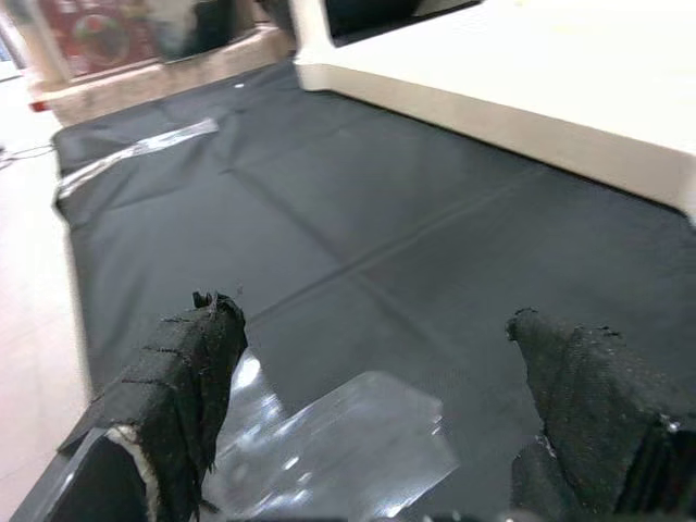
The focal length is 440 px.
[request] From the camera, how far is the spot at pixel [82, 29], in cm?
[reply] 82.7 cm
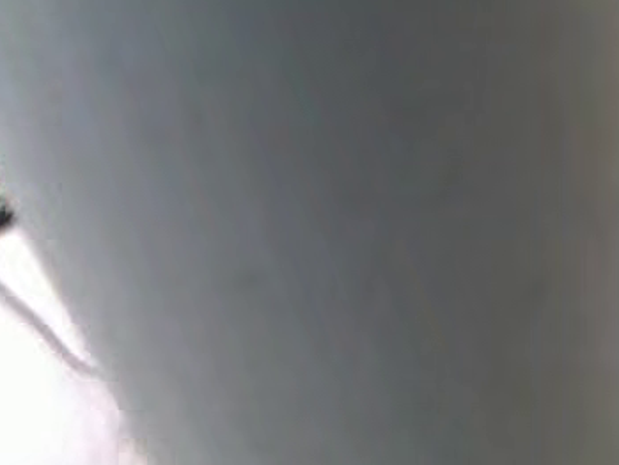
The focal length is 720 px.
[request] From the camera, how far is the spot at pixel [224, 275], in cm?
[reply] 5.0 cm
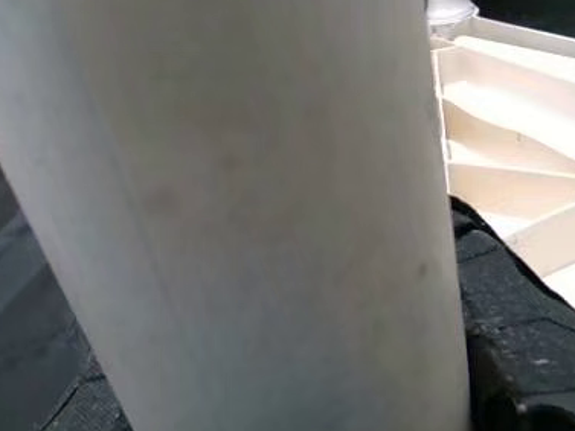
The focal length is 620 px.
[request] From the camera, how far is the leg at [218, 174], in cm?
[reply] 5.0 cm
